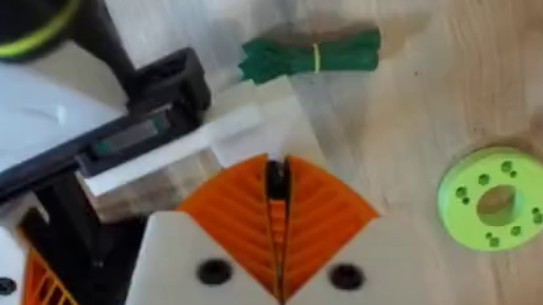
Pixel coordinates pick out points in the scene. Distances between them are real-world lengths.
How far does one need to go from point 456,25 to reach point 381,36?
53 mm

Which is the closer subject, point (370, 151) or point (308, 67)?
point (308, 67)

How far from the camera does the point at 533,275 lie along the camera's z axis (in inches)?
16.91

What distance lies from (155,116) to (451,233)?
0.299 m

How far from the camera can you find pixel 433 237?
41.5cm

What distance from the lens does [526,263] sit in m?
0.424

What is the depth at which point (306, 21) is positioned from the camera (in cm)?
34.4

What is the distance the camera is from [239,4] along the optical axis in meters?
0.339

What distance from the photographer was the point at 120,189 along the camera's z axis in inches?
15.75

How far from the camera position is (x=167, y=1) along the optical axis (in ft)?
1.114

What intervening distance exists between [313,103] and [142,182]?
155 mm

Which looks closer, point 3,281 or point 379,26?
point 3,281

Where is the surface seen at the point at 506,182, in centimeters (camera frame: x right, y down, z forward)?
(18.0, 2.3, 37.1)

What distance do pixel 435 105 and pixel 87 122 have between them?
10.95 inches

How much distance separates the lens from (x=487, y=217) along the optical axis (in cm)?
39.8

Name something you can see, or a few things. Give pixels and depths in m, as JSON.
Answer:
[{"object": "vegetable", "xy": [309, 57], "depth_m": 0.330}, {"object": "bright green disc", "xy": [498, 199], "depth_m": 0.398}, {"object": "bare white holder", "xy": [238, 129], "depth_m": 0.178}]

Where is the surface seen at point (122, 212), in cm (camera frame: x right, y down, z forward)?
(-12.6, 5.1, 40.9)

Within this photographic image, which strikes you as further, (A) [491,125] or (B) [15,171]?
(A) [491,125]
